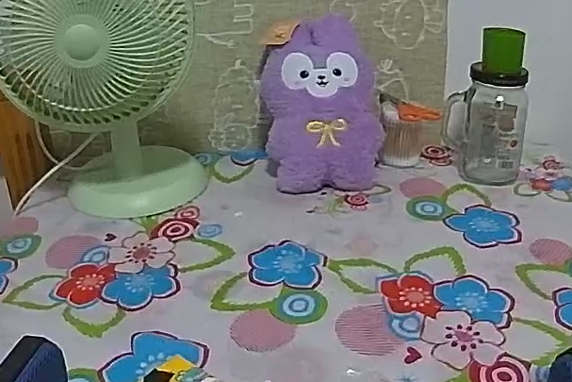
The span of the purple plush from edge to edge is 0.129 metres.
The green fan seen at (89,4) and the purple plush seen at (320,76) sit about 0.289 metres from each other.
